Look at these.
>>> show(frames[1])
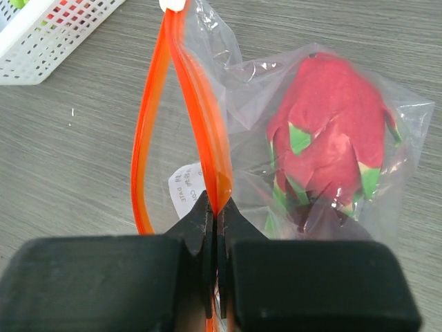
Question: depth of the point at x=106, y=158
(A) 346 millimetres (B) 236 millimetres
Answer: (A)

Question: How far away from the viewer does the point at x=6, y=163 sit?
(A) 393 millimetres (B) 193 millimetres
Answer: (A)

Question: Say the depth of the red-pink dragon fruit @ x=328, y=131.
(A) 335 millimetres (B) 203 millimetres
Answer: (B)

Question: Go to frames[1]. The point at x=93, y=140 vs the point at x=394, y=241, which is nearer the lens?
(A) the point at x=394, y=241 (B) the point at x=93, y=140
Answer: (A)

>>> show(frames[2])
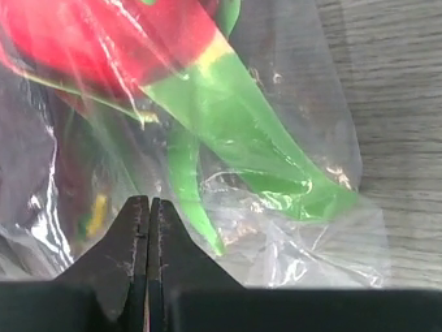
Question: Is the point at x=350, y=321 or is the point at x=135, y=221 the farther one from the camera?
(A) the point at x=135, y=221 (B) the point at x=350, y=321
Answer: (A)

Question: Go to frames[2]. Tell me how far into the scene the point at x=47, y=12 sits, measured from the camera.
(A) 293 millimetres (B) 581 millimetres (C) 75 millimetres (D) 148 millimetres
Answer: (D)

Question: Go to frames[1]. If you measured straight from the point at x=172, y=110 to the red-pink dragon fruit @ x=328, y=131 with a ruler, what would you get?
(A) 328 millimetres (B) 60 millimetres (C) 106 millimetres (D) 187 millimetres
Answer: (D)

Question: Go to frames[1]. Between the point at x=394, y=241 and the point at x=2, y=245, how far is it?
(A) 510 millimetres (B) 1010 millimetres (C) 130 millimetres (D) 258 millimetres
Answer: (A)

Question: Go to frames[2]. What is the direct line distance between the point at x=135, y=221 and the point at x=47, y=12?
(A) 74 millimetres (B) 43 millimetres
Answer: (A)

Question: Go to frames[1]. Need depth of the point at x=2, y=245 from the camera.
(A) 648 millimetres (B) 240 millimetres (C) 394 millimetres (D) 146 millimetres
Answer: (C)

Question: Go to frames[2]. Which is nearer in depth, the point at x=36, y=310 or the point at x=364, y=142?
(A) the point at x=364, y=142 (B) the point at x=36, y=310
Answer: (B)

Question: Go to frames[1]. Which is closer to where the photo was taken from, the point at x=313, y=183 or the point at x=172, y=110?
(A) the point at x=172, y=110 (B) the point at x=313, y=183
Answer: (B)

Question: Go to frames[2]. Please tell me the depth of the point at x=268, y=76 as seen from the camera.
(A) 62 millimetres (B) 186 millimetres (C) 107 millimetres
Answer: (B)

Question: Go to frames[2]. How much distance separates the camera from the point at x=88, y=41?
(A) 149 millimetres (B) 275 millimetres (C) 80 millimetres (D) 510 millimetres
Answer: (A)

